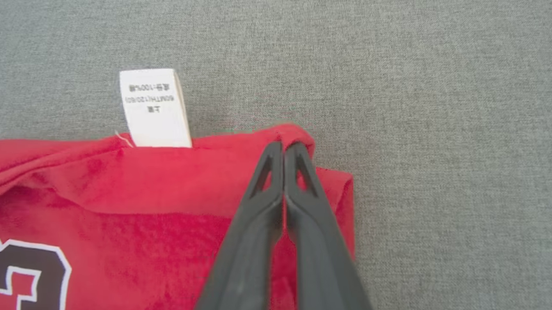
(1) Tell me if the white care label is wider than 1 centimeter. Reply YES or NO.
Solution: YES.
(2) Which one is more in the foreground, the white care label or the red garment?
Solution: The white care label.
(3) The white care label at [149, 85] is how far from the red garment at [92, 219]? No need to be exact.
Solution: 9 centimeters.
